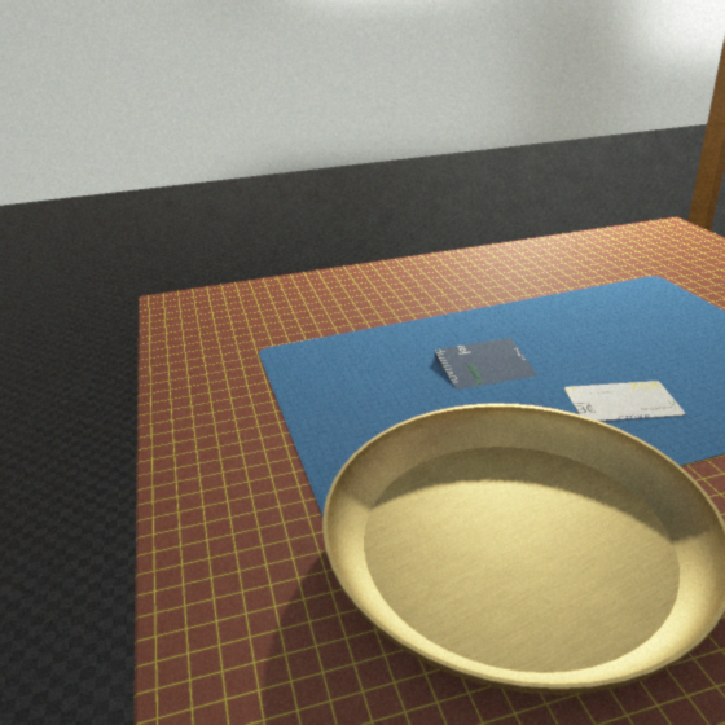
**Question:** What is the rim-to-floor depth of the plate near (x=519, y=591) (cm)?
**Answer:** 2.4

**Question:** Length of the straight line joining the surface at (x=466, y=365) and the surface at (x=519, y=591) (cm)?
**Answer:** 27.2

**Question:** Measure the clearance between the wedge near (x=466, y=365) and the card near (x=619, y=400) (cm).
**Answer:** 3.0

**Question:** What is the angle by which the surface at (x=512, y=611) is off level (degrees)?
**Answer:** 0

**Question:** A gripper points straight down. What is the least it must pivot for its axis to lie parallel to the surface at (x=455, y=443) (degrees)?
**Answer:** 61

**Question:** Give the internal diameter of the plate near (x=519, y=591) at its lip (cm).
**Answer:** 24.5

